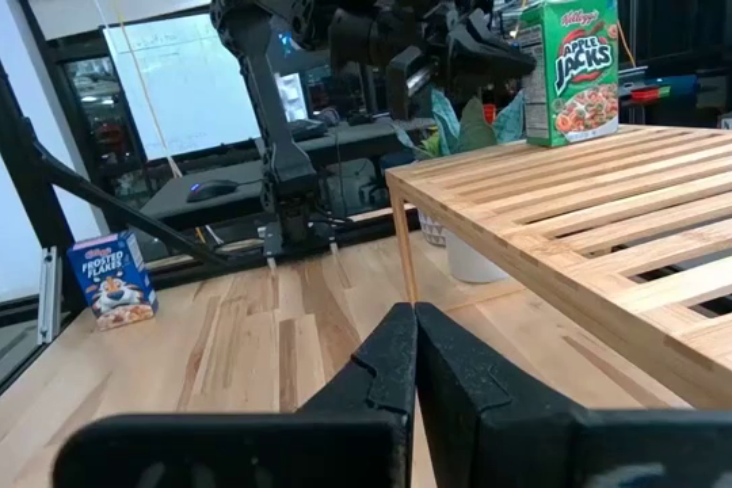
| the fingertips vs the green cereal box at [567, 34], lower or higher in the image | lower |
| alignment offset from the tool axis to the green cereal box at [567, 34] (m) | 0.155 right and 0.093 up |
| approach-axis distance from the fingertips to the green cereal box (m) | 0.325 |
